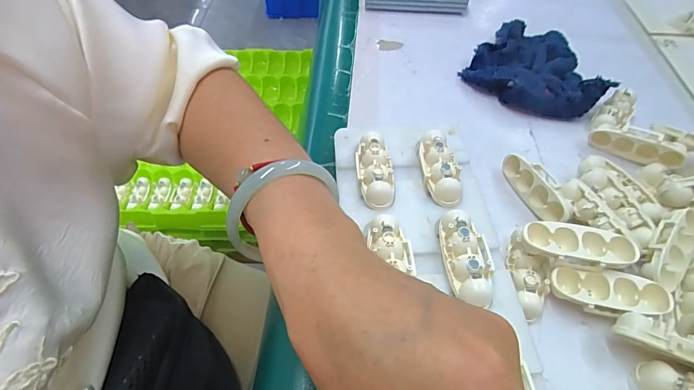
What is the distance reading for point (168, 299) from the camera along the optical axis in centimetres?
30.7

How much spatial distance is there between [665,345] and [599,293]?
0.124 feet

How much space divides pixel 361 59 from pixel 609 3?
1.044 ft

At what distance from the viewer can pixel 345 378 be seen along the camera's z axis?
12.6cm

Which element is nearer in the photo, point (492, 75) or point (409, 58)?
point (492, 75)

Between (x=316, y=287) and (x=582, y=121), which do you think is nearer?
(x=316, y=287)

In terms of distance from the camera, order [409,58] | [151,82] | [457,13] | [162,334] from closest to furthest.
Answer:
[151,82], [162,334], [409,58], [457,13]

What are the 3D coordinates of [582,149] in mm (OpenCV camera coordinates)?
(193, -38, 327)

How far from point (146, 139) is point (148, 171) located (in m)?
0.36

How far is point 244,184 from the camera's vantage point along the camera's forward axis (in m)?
0.19

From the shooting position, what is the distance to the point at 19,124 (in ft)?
0.66

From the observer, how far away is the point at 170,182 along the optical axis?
1.915 feet

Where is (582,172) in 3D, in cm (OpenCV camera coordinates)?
(17.0, -1.6, 28.8)

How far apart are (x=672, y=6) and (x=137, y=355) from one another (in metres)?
0.69

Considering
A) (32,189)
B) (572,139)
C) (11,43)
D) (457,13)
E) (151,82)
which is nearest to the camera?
(11,43)

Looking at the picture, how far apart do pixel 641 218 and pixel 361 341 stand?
23.4 cm

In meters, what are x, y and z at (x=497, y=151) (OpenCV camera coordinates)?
(0.122, -0.035, 0.324)

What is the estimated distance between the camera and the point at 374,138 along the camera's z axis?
28.5 centimetres

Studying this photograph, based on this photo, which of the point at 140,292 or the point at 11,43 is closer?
the point at 11,43

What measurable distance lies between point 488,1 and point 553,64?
0.508ft

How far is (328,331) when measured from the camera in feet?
0.43

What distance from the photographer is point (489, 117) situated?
0.35 m

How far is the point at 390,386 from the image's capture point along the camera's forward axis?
115 millimetres
